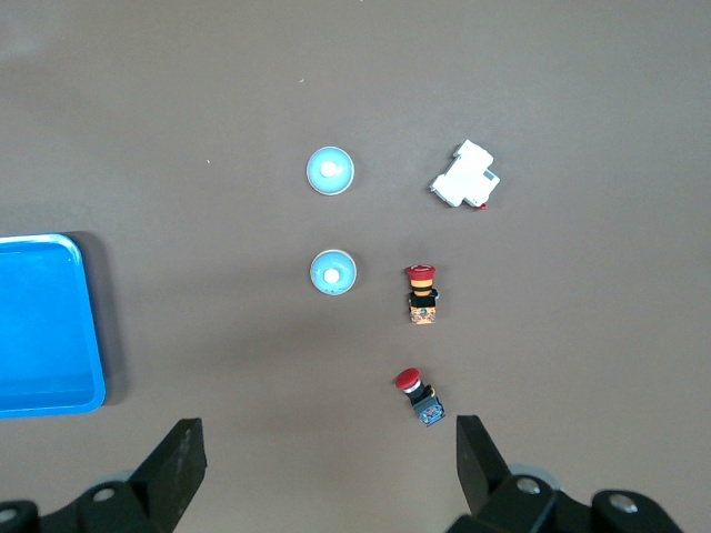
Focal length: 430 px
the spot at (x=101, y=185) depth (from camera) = 59.9 cm
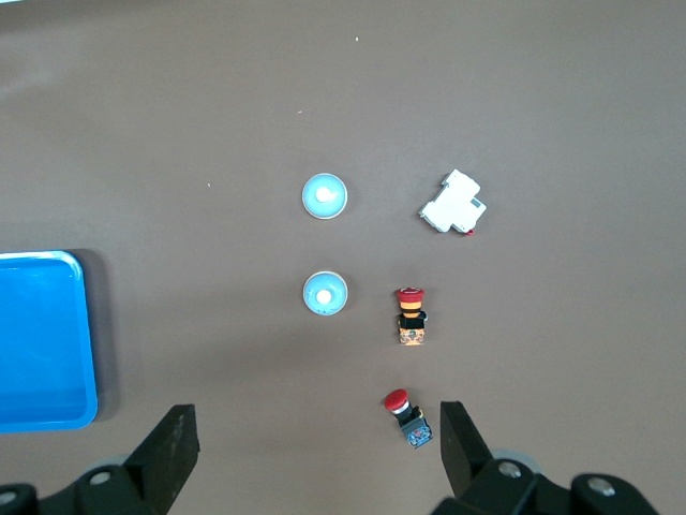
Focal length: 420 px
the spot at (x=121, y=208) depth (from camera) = 60.5 cm
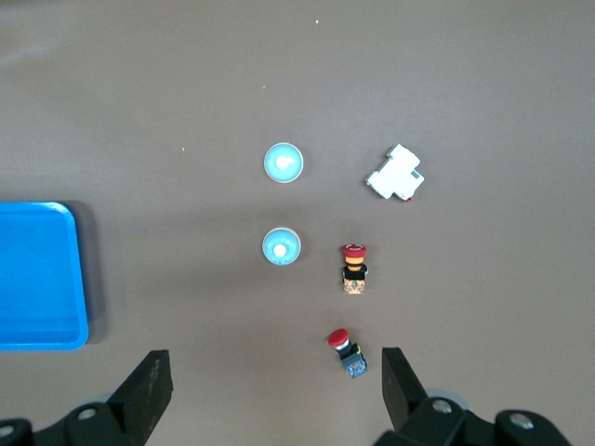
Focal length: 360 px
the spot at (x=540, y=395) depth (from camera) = 63.0 cm
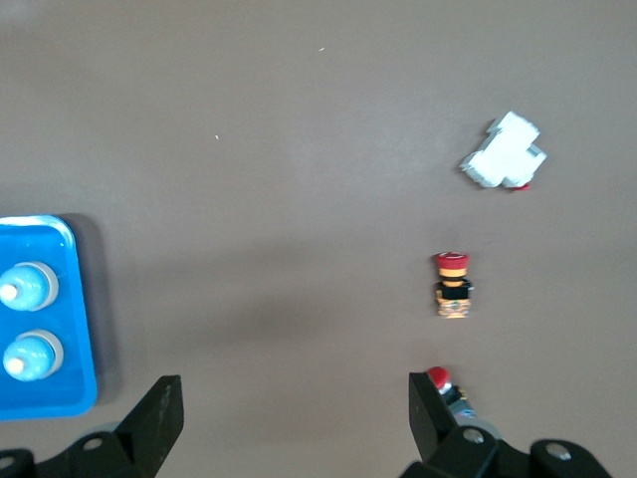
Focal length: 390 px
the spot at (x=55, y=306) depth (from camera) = 51.5 cm
